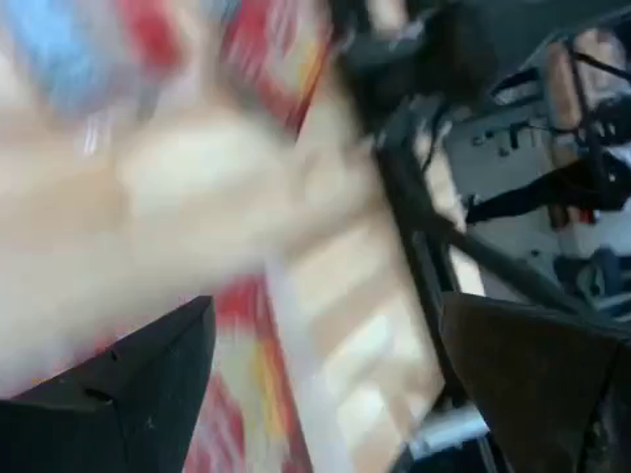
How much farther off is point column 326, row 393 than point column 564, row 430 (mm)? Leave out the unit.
304
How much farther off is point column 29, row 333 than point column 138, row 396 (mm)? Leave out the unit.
141
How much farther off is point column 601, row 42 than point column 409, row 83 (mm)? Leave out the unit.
1239
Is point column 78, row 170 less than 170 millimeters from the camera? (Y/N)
N
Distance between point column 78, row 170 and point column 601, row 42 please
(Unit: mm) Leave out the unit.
2008
